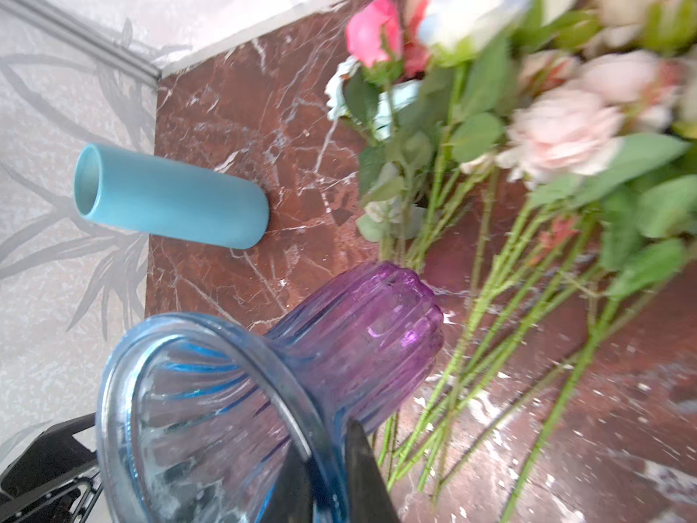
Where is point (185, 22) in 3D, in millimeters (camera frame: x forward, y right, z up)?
(494, -285, 388)

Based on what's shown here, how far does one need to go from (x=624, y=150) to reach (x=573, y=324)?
140 millimetres

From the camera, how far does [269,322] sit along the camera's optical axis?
440 mm

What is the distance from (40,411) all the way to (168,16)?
0.71 m

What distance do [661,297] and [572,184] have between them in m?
0.12

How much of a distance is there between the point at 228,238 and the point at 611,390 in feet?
1.43

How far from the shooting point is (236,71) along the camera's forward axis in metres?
0.49

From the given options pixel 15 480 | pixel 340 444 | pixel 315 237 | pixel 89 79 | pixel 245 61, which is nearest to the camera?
pixel 340 444

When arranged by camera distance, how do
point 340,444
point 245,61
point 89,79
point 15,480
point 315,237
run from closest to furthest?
1. point 340,444
2. point 15,480
3. point 315,237
4. point 245,61
5. point 89,79

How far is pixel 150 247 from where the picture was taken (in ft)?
1.95

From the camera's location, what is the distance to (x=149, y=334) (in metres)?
0.09

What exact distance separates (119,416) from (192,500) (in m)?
0.04

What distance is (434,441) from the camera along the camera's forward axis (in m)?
0.33

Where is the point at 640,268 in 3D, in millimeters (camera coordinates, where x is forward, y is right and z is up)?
(240, 217, -5)

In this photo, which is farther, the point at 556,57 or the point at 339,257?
the point at 339,257

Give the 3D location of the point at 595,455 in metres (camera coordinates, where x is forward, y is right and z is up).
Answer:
(0.271, 0.211, -0.157)

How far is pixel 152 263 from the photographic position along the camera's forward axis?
59.2 cm

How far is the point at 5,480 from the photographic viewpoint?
0.20 m

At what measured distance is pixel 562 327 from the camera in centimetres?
28.4

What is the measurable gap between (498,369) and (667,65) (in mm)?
250

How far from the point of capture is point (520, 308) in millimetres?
299

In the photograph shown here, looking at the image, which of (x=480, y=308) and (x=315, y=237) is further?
(x=315, y=237)

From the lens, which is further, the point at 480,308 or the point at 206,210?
the point at 206,210
